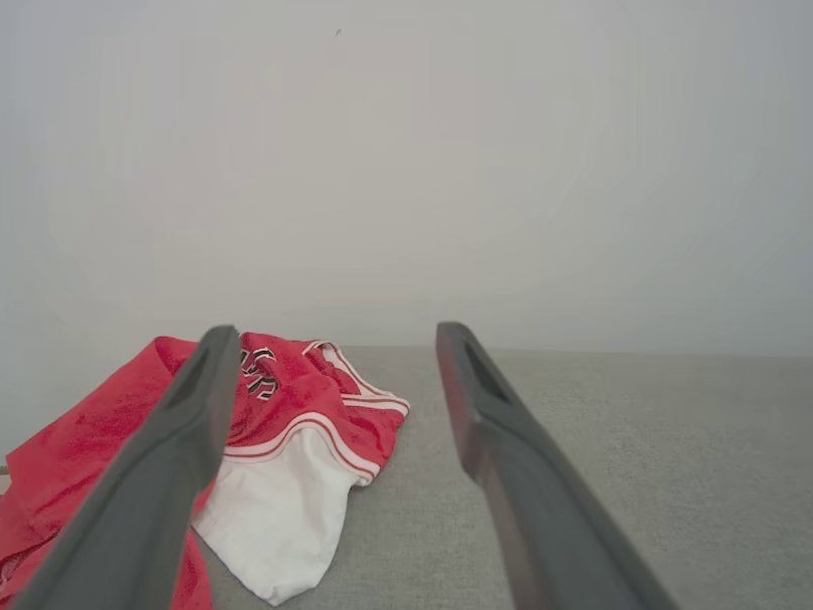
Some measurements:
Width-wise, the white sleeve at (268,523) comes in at 3 inches.
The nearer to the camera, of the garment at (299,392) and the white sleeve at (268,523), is the white sleeve.
